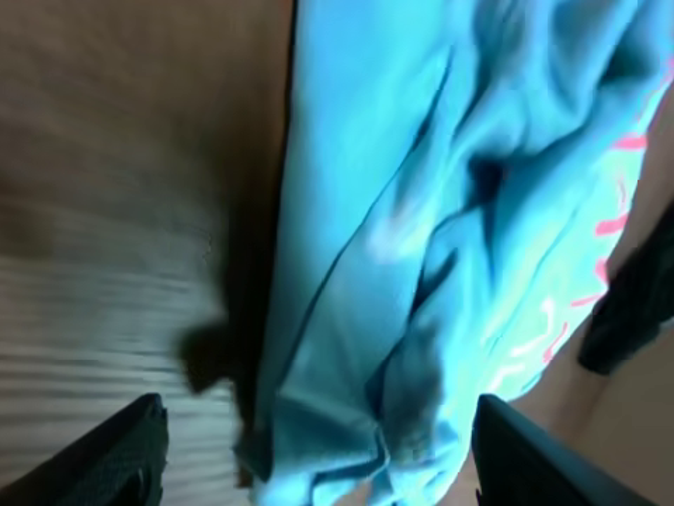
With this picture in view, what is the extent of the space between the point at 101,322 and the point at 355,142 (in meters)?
0.082

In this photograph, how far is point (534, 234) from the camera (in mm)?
160

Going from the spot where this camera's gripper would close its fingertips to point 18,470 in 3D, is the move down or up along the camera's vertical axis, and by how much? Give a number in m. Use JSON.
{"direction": "down", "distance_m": 0.025}

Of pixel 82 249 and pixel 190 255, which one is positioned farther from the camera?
pixel 190 255

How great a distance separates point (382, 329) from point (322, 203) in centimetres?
4.3

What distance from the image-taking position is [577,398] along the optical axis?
68.8 cm

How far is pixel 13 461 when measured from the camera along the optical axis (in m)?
0.117

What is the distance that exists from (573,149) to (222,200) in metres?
0.119

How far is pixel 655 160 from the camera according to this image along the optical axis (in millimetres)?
384

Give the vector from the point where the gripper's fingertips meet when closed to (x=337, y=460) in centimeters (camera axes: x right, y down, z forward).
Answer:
(0.4, 3.0, 4.5)

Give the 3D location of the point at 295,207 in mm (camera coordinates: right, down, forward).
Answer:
(-12, -13, 127)

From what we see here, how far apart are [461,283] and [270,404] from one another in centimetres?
7.1

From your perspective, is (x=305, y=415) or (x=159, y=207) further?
(x=305, y=415)

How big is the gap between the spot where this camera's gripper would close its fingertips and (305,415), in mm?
48

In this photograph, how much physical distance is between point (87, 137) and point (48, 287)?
3.6cm

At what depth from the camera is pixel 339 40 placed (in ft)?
0.383

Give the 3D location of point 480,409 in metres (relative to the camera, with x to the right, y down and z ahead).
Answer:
(0.029, 0.031, 0.092)

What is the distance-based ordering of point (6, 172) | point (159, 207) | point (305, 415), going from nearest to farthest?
point (6, 172) → point (159, 207) → point (305, 415)

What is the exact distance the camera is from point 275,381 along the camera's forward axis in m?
0.140

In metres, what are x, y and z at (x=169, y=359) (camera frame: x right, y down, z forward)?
(-0.051, 0.032, 0.136)

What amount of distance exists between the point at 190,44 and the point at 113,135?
27 millimetres

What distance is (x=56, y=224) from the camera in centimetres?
9.8

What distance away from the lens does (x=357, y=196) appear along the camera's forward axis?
12.9 centimetres

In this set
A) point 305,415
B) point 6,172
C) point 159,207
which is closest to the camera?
point 6,172

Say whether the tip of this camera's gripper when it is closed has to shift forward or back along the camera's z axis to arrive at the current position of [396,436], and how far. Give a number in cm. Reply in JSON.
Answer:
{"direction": "forward", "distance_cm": 4.6}

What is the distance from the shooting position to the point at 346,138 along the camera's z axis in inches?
4.86

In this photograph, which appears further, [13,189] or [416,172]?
[416,172]
